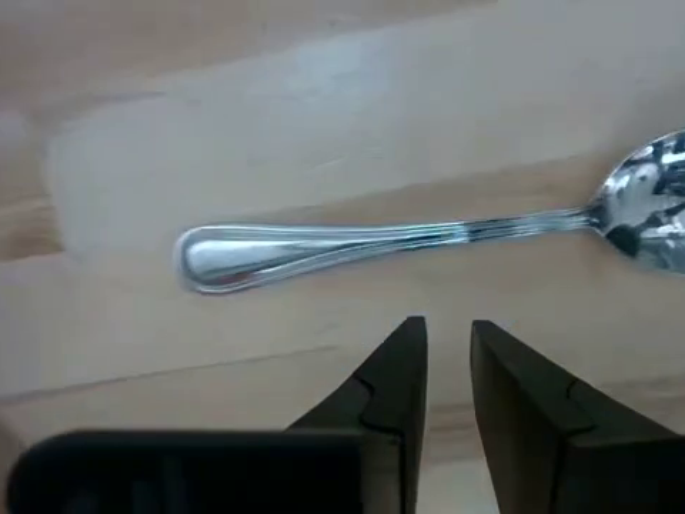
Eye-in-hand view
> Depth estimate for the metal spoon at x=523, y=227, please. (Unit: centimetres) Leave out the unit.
13.1
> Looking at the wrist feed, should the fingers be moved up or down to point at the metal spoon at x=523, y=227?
up
